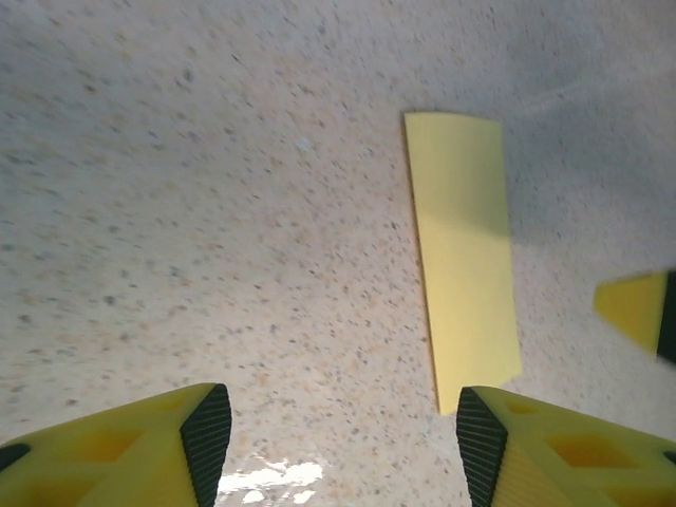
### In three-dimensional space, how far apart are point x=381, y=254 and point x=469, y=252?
7.9 centimeters

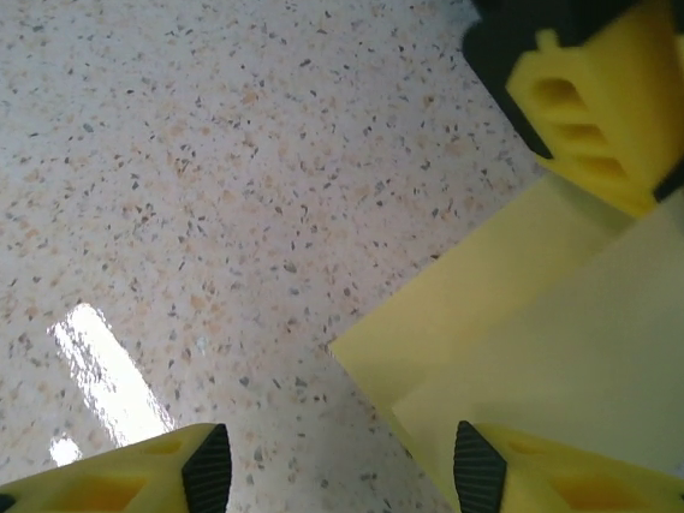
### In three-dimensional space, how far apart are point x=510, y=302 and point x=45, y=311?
15.5 centimeters

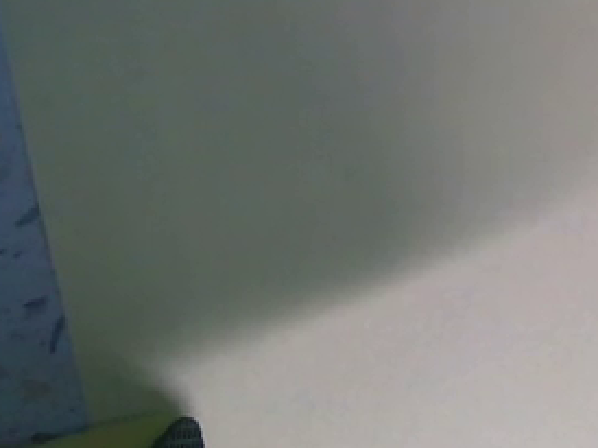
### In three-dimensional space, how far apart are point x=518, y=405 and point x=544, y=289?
1.9 centimeters

